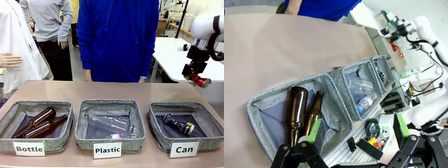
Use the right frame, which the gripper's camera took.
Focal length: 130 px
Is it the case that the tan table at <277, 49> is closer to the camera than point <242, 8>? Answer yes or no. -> yes
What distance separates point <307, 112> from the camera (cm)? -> 38.2 centimetres
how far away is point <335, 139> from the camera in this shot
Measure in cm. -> 41.3 centimetres
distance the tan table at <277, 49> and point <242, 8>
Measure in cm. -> 157.5 centimetres
